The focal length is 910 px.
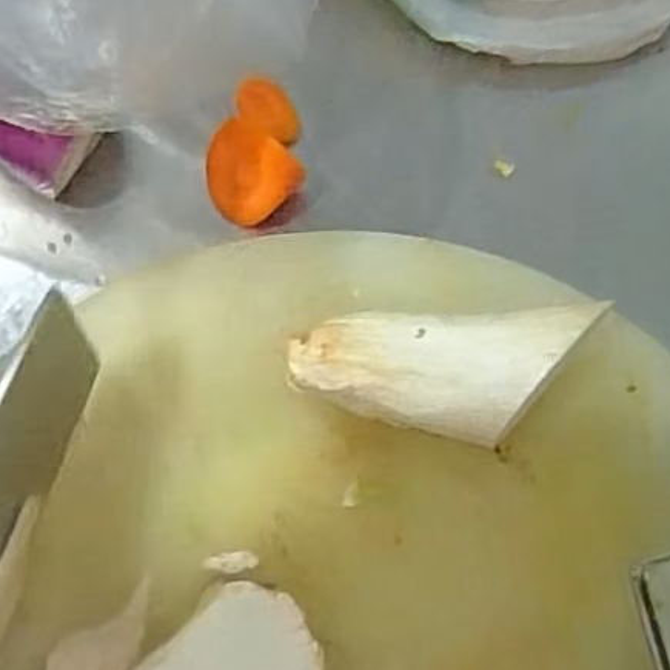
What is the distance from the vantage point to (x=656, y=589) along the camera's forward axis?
0.300 metres

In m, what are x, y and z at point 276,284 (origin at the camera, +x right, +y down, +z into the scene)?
(-0.026, -0.023, 0.412)

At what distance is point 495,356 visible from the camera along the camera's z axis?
0.360m

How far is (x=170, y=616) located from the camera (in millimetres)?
365

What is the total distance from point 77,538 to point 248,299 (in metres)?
0.124

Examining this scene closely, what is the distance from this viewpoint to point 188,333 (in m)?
0.405

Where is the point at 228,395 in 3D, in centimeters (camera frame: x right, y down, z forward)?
(-4.6, 2.6, 39.9)

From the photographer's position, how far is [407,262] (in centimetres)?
41.7

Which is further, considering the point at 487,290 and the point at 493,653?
the point at 487,290

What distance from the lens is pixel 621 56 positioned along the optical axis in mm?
492

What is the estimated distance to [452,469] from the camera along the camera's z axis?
386 millimetres

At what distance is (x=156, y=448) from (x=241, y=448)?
36 mm

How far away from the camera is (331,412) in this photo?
395mm

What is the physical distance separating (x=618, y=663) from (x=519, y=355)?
0.412 ft

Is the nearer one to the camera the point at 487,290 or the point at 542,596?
the point at 542,596

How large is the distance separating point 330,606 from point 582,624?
0.331 feet

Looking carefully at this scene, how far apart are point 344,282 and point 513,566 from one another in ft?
0.468

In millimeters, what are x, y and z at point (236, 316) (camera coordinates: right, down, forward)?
(-44, -8, 408)

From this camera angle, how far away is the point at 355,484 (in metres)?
0.387

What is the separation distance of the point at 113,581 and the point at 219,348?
106 millimetres
